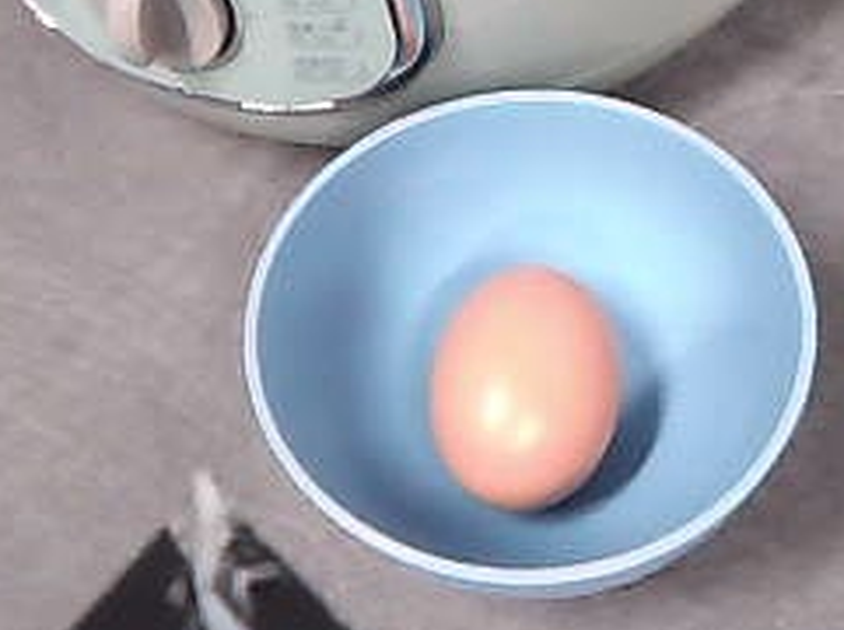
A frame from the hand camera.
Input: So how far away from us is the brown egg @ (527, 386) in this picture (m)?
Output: I'd say 0.351 m.
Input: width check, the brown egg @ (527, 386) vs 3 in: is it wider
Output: No
